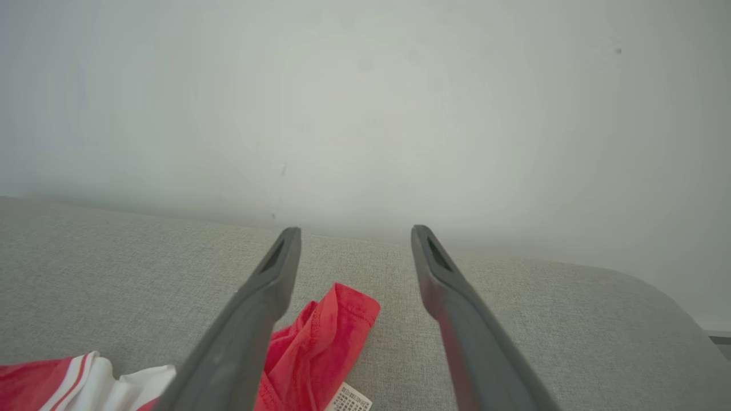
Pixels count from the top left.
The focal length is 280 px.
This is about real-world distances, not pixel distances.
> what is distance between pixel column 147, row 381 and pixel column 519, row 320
about 27.8 centimeters
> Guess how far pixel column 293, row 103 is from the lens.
about 34.6 centimeters
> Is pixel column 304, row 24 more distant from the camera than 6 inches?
yes
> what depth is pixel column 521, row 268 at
about 27.6 centimeters
